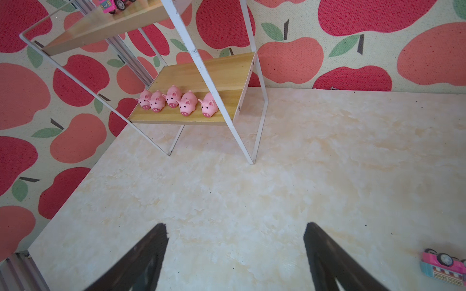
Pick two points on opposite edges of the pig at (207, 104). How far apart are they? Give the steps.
Actual span ≈ 3.3 cm
Edge pixels: (204, 98), (212, 114)
Span in pixels = √((212 − 204)² + (114 − 98)²) = 18 px
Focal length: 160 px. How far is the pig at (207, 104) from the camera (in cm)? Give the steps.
Distance from the camera = focal length × actual span ÷ span in pixels = 160 × 3.3 ÷ 18 = 29.3 cm
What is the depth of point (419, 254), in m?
0.25
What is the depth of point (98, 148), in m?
0.68
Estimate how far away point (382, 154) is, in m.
0.33
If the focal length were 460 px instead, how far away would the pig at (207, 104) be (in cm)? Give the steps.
Distance from the camera = focal length × actual span ÷ span in pixels = 460 × 3.3 ÷ 18 = 84.3 cm
